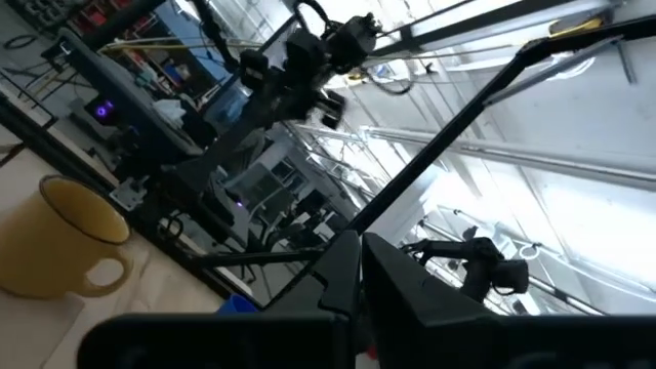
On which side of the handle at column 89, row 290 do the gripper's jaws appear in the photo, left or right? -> Right
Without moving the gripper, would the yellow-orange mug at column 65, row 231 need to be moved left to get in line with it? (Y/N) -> N
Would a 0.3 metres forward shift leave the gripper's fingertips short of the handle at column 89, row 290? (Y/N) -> N
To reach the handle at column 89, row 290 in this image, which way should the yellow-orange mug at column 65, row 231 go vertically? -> Down
